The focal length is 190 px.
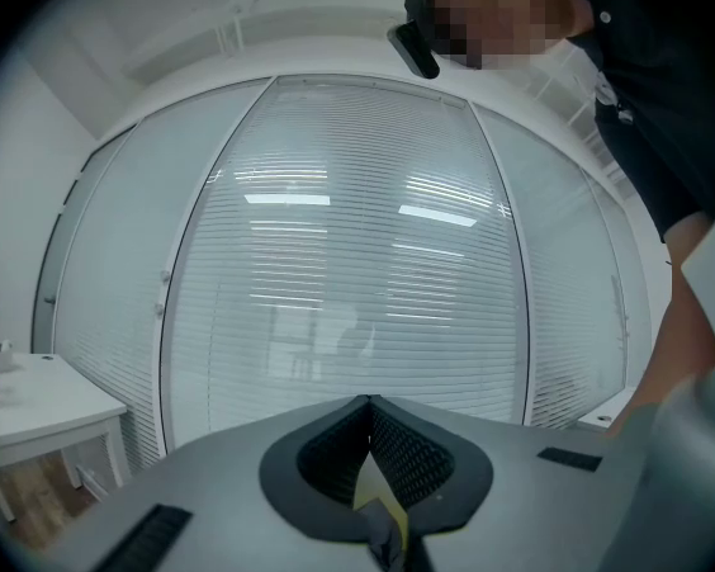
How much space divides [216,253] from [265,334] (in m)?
0.275

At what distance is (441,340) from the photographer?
44.0cm

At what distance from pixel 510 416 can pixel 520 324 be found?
0.282m

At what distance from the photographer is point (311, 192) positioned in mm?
532

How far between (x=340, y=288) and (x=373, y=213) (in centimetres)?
23.2

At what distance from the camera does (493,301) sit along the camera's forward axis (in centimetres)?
47.4

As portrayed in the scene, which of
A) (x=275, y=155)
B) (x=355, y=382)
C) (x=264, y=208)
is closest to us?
(x=355, y=382)

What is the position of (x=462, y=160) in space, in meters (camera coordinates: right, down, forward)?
(0.391, -0.492, 0.614)

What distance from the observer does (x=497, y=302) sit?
1.552ft

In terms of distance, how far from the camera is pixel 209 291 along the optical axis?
446mm

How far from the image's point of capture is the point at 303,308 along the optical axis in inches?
17.61

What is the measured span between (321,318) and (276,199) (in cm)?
37.0

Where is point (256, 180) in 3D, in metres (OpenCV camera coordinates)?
(-0.318, -0.335, 0.538)

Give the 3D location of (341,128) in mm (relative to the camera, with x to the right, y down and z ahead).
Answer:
(-66, -591, 619)

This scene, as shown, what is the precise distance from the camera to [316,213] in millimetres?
513

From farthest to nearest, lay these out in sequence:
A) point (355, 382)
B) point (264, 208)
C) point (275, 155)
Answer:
point (275, 155)
point (264, 208)
point (355, 382)

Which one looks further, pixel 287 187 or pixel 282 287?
pixel 287 187

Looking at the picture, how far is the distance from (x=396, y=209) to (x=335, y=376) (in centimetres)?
47.0

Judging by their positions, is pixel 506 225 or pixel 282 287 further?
pixel 506 225

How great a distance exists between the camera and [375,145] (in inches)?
23.60

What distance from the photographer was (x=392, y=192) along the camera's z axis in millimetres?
545

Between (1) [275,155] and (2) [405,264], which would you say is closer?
(2) [405,264]

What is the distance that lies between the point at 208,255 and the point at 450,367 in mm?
717
